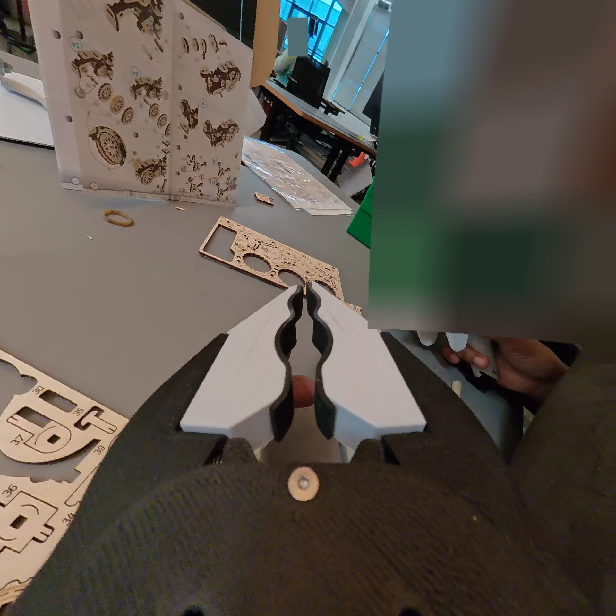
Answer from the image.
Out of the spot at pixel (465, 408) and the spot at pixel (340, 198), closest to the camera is the spot at pixel (465, 408).
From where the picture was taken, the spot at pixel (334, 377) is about 3 inches away.
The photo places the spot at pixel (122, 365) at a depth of 6 inches.
